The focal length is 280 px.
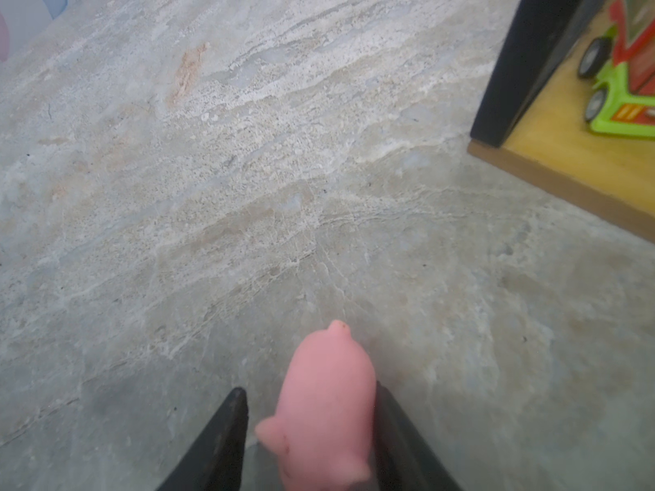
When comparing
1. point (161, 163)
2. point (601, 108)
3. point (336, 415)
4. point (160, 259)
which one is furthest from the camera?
point (161, 163)

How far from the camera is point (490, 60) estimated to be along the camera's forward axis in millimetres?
149

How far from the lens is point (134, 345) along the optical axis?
12.2cm

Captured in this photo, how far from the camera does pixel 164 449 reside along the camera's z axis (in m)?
0.105

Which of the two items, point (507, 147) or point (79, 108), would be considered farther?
point (79, 108)

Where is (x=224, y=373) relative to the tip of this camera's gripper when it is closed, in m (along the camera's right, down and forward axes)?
(-0.035, 0.000, 0.018)

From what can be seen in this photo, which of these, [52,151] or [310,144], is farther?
[52,151]

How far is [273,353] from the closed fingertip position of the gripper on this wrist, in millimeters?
25

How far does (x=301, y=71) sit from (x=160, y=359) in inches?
6.56

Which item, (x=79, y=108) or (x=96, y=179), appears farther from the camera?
(x=79, y=108)

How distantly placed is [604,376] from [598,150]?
2.98 inches

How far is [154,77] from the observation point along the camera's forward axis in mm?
191

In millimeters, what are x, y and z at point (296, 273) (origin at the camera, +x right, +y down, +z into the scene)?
(-15, 12, 123)

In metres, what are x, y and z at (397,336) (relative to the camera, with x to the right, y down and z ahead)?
(0.026, 0.033, 0.108)

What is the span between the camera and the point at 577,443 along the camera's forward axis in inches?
3.57

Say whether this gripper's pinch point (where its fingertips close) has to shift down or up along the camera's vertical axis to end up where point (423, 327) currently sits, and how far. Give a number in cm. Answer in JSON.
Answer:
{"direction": "up", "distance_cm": 2.1}

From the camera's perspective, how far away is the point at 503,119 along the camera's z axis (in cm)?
10.3

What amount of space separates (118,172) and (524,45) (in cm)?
20.3

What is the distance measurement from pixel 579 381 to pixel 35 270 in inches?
10.05

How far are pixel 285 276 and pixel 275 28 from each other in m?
0.167

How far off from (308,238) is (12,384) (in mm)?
159

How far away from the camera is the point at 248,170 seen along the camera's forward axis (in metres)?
0.148

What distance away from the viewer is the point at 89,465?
0.350 feet

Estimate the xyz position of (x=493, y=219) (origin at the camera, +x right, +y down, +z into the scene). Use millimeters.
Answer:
(68, -10, 119)

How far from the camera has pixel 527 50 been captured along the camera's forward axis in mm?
83

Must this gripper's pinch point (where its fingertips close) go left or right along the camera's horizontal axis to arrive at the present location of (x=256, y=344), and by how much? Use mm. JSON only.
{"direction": "left", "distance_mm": 22}

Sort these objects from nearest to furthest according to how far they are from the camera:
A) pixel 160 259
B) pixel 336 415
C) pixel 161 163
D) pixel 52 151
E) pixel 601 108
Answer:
pixel 336 415 < pixel 601 108 < pixel 160 259 < pixel 161 163 < pixel 52 151
